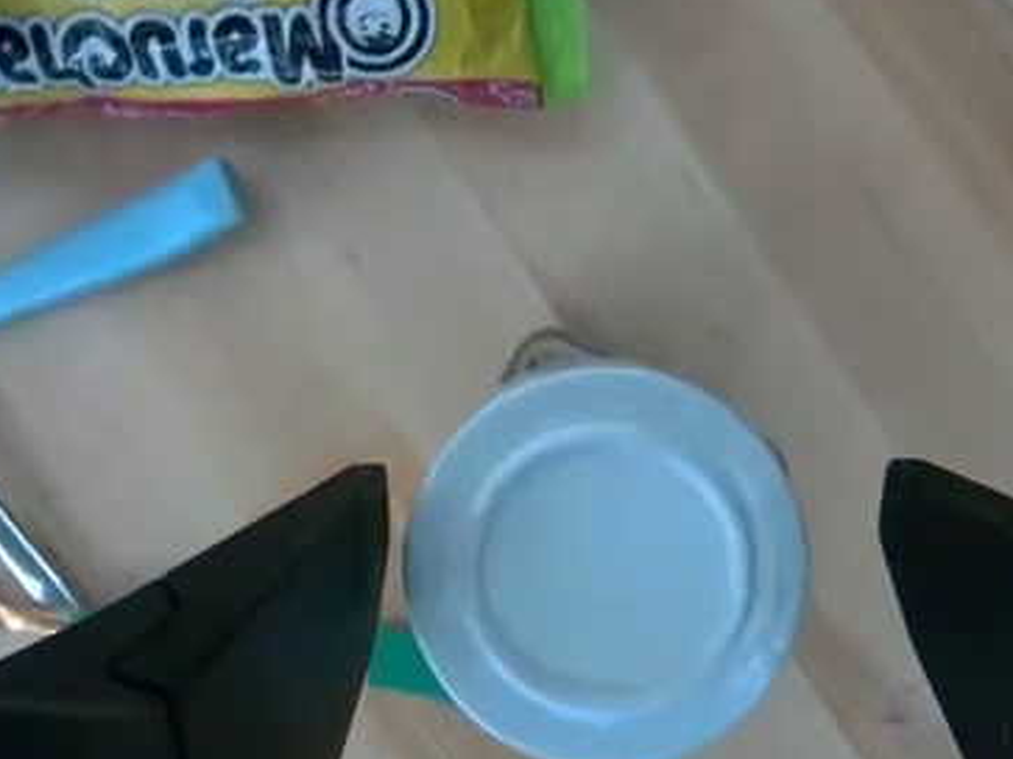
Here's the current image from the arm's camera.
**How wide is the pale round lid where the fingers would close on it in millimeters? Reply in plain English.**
roughly 43 millimeters

